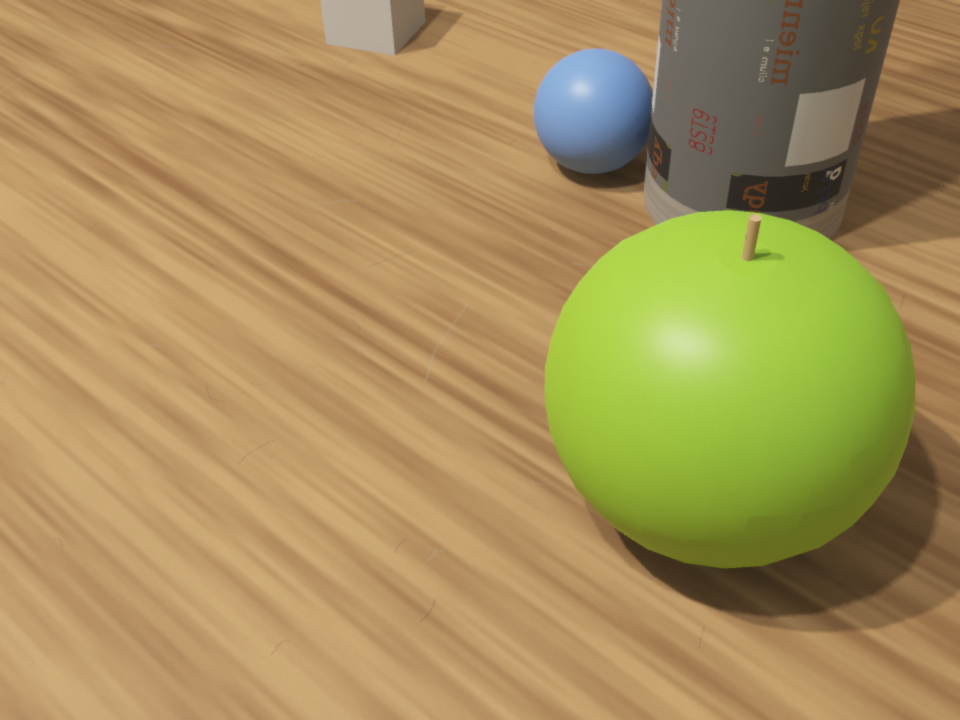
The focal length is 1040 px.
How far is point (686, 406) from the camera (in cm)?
20.5
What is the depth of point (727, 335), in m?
0.20
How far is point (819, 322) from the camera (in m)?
0.21
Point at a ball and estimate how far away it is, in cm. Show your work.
Position in the image: (593, 111)
Edge pixels: (593, 49), (593, 173)
Span in pixels = 173 − 49 = 124 px
Real span ≈ 4.1 cm
Depth = focal length × real span / span in pixels = 1040 × 4.1 / 124 = 34.4 cm
